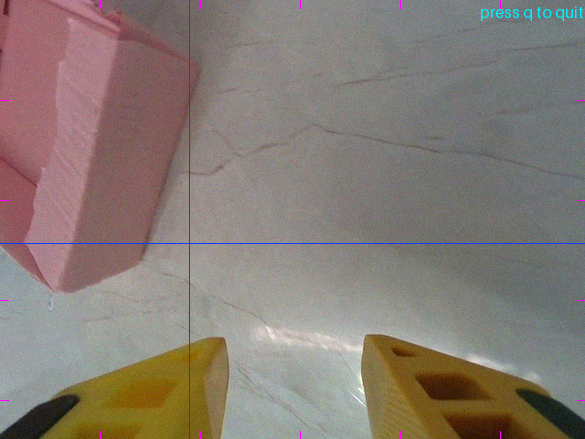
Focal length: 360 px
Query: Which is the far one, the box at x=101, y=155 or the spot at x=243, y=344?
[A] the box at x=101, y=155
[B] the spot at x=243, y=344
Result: [B] the spot at x=243, y=344
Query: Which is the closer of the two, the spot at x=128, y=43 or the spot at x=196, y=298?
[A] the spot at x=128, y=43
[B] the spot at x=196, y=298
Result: [A] the spot at x=128, y=43
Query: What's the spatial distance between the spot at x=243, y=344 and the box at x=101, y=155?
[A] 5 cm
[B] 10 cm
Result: [B] 10 cm
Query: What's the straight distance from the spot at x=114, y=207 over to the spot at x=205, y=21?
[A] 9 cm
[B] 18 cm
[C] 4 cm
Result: [A] 9 cm
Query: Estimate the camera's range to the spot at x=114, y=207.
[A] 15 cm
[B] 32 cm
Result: [A] 15 cm
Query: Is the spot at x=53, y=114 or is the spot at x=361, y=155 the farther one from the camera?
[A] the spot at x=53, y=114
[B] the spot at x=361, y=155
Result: [A] the spot at x=53, y=114
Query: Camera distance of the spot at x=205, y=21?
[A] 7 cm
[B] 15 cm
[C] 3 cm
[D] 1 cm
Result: [B] 15 cm
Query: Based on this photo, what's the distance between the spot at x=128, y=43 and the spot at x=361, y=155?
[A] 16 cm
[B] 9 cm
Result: [B] 9 cm
